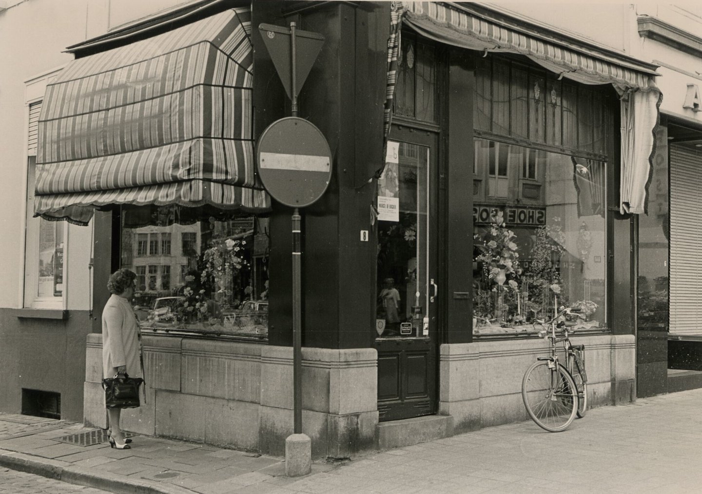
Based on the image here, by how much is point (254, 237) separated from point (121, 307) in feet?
5.30

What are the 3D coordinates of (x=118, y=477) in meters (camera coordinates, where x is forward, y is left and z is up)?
(7.01, 2.08, -2.06)

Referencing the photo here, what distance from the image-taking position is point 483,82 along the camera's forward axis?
364 inches

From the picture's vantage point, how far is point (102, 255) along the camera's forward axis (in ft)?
32.6

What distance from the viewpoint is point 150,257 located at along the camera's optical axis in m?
9.63

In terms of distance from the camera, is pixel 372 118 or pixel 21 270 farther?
pixel 21 270

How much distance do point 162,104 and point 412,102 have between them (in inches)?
105

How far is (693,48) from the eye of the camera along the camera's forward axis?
1202 cm

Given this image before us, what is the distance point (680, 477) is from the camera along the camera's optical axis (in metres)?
6.42

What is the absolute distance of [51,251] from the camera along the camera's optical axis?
11391 mm

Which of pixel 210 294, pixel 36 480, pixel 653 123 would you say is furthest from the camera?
pixel 653 123

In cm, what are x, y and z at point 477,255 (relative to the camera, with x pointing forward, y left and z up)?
(912, -147, -10)

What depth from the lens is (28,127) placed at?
11719 millimetres

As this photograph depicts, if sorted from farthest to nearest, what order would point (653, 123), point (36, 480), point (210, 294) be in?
point (653, 123)
point (210, 294)
point (36, 480)

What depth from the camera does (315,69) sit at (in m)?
7.52

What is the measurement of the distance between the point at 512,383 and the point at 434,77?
11.8 ft

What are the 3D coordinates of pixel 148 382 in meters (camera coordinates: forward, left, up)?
(9.14, 2.35, -1.58)

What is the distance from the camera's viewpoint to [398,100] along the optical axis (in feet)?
27.3

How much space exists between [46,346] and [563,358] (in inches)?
276

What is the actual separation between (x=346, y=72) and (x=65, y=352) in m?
5.88

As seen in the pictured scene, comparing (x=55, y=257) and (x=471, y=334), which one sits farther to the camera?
(x=55, y=257)

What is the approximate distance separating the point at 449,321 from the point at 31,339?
20.6 ft
